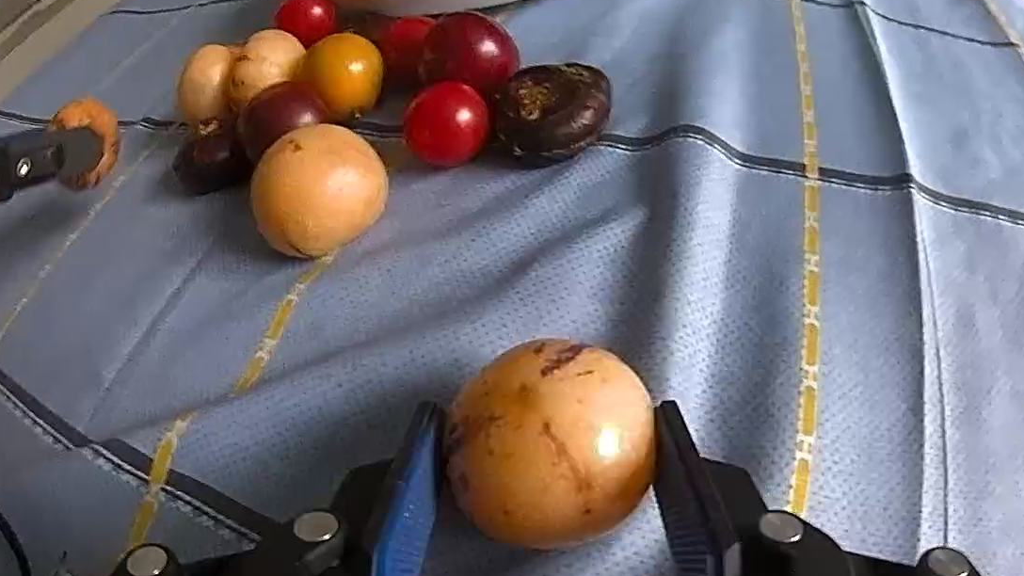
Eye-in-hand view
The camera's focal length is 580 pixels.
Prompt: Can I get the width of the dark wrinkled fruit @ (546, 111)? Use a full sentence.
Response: A gripper closing on the dark wrinkled fruit @ (546, 111) needs an opening of about 40 millimeters.

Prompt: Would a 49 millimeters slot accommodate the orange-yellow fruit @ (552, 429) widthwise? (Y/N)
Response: Y

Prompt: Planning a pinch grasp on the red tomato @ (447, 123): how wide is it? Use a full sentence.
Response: The estimated width of the red tomato @ (447, 123) is 30 millimeters.

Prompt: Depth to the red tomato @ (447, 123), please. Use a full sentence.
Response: The red tomato @ (447, 123) lies at roughly 190 millimeters from the camera.

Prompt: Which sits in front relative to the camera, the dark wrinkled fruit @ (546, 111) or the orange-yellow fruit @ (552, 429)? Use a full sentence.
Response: Checking the dark wrinkled fruit @ (546, 111) against the orange-yellow fruit @ (552, 429), the one with less depth is the orange-yellow fruit.

